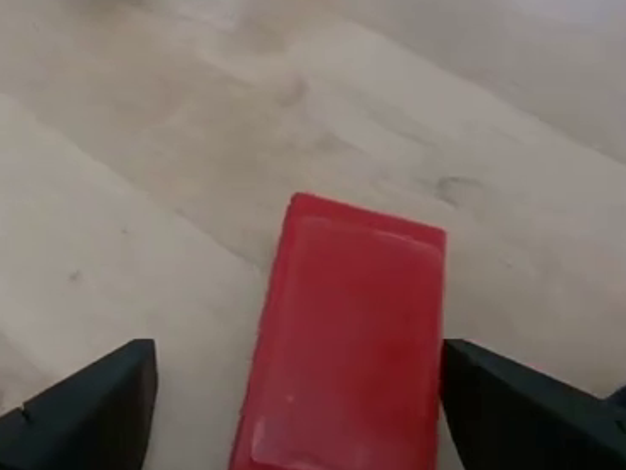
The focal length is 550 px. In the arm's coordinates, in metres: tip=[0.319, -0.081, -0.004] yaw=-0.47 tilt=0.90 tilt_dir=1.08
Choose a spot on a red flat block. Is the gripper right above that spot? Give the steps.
Red flat block: at (351, 358)
Where the gripper would land: (294, 359)
Error right in the image ~ 0.009 m
Error up in the image ~ -0.002 m
Image right, in the arm's axes = (cos(yaw), sin(yaw)) = (cos(-0.47), sin(-0.47)) = (0.892, -0.453)
Image up, in the arm's axes = (-sin(yaw), cos(yaw)) = (0.453, 0.892)
Move = error right * image right + error up * image up = 0.009 * (0.892, -0.453) + (-0.002) * (0.453, 0.892) = (0.007, -0.006) m
Target = tip + move = (0.319, -0.081) + (0.007, -0.006) = (0.326, -0.087) m
Length of the move = sqrt(0.007**2 + (-0.006)**2) = 0.009 m
Lined up (within 0.02 m)? 0.009 < 0.02, so yes
